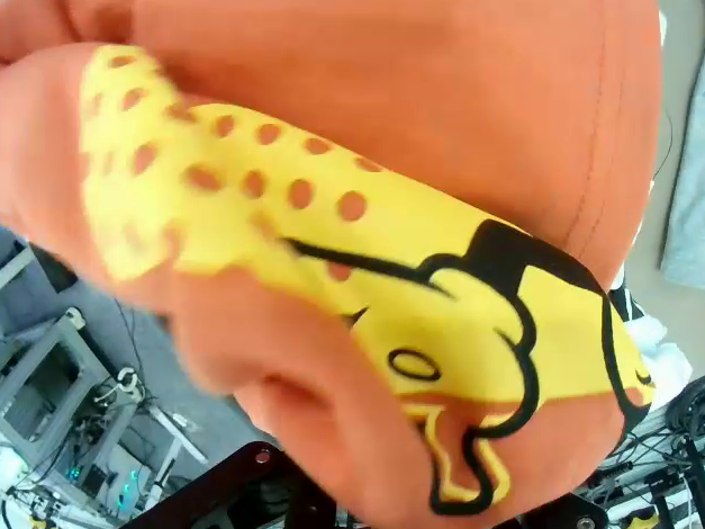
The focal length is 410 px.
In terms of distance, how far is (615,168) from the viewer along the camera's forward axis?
94 mm

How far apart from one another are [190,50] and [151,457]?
2809mm

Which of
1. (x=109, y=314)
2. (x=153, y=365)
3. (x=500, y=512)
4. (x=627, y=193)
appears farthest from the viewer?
(x=153, y=365)

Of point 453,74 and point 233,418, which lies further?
point 233,418

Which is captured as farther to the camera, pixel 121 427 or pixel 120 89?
pixel 121 427

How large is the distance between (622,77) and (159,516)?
156 mm

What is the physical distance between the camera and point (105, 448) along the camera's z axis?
1502 millimetres

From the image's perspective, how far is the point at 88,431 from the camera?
1624 mm

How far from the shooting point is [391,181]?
8.7cm

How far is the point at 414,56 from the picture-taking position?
98 millimetres

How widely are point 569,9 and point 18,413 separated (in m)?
2.54

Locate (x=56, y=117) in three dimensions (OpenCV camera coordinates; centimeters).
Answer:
(-8.2, -4.1, 8.6)

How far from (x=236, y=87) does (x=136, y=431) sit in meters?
2.56

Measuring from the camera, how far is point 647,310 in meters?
0.31

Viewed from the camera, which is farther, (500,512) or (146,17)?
(146,17)

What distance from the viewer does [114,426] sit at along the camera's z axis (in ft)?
5.31

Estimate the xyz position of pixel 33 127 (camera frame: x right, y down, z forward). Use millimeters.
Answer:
(-92, -40, 87)

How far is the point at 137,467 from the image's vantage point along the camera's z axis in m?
2.25

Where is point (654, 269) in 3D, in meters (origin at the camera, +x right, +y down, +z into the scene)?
(0.266, 0.005, 0.287)

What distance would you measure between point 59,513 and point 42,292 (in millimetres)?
1090

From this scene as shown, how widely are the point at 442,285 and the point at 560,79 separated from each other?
0.211 feet

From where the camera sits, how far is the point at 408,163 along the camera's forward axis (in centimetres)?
11.1

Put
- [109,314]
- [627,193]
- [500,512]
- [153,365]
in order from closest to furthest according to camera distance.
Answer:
[500,512] < [627,193] < [109,314] < [153,365]
